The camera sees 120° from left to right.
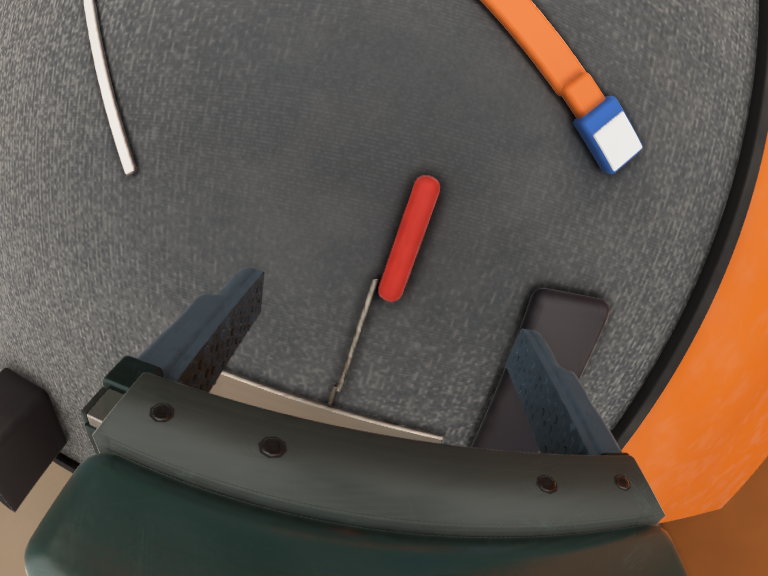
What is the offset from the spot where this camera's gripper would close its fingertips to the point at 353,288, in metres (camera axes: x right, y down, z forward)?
(-0.022, -0.014, 0.070)

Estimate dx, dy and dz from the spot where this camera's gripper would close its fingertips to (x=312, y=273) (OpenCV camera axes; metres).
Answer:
(-0.046, -0.023, 0.066)

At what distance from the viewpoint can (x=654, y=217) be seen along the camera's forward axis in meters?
0.195

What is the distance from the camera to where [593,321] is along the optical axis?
20.9 centimetres

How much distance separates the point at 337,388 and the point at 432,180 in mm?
151

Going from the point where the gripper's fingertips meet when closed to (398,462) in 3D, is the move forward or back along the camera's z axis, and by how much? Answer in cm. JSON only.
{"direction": "back", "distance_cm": 9.4}

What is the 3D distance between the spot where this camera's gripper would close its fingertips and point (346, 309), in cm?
8.0

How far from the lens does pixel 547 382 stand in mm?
120

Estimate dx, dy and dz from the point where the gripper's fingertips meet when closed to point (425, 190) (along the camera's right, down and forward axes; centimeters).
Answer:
(1.8, -6.4, 3.2)

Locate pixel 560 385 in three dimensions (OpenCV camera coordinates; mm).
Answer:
(62, 34, 115)

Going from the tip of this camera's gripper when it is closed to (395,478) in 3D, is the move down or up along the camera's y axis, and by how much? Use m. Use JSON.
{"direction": "down", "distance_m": 0.017}

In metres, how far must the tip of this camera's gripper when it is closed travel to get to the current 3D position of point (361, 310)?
0.073

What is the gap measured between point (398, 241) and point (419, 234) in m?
0.012

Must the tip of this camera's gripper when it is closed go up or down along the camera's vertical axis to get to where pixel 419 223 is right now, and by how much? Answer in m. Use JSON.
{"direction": "up", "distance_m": 0.048}

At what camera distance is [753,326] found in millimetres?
247

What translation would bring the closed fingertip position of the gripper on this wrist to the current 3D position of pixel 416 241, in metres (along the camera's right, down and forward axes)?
(0.014, -0.039, 0.043)

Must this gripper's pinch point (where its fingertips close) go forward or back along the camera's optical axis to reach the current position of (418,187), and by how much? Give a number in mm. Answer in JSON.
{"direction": "forward", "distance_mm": 33}

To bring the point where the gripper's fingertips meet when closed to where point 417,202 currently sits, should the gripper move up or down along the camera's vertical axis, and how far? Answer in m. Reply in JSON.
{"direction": "up", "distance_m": 0.058}

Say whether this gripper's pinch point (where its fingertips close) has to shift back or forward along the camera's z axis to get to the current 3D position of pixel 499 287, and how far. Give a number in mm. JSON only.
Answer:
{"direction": "forward", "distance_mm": 67}
